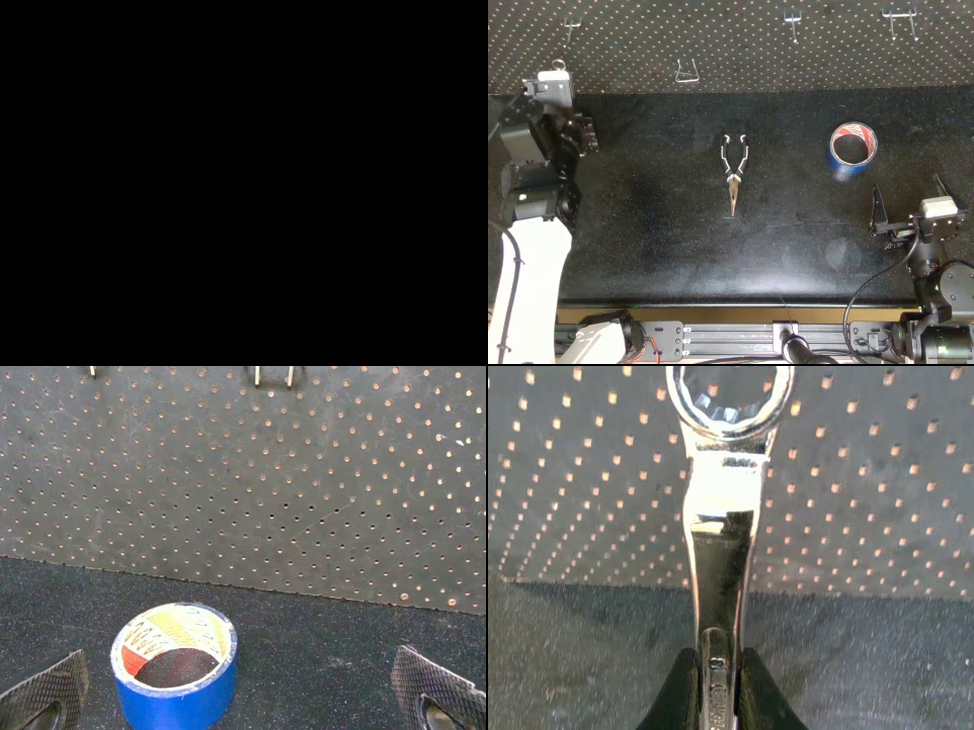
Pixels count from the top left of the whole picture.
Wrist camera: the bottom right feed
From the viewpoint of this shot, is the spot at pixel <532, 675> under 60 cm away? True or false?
True.
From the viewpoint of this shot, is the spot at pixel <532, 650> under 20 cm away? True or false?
False.
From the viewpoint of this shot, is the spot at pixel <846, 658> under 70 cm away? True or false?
True.
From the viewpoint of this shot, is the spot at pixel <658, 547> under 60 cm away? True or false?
True.
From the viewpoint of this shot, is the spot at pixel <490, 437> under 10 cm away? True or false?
False.
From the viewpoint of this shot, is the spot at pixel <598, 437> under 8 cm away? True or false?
False.
